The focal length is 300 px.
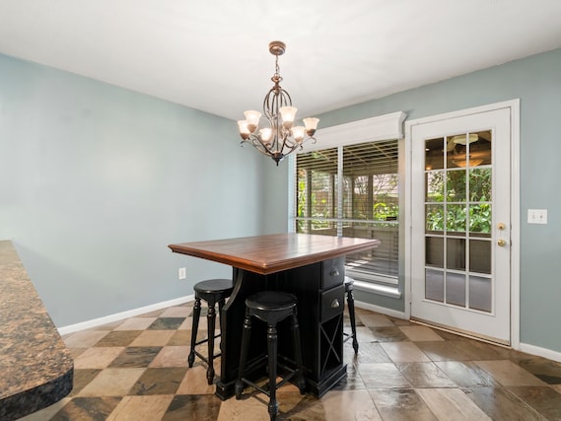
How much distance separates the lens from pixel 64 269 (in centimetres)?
282

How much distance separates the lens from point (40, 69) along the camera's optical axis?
269cm

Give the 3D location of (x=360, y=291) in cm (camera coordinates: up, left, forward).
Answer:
(-96, -95, 348)

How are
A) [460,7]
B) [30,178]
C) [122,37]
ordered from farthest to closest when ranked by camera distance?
1. [30,178]
2. [122,37]
3. [460,7]

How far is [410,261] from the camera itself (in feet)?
10.1

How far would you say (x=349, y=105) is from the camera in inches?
140

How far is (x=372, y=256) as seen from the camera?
3484mm

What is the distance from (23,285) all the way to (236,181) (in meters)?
3.21

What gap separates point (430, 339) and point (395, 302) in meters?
0.58

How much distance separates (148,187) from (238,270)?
1952 millimetres

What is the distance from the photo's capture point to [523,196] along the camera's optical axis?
2.39 meters

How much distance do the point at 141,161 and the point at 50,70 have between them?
3.47 ft

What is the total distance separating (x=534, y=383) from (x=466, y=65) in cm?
251

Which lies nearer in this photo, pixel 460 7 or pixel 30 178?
pixel 460 7

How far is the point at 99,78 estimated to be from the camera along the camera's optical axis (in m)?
2.94

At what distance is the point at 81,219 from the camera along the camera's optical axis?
2.91 meters

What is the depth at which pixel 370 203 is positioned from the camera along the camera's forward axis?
3.45 m

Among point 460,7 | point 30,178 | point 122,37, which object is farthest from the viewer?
point 30,178

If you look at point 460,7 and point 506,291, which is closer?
point 460,7

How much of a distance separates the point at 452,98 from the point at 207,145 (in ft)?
9.23

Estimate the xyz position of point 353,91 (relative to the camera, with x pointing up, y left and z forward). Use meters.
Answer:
(1.27, -0.78, 3.15)

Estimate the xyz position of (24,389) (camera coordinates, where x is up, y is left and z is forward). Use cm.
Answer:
(-26, 38, 45)

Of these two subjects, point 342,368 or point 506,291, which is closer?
point 342,368
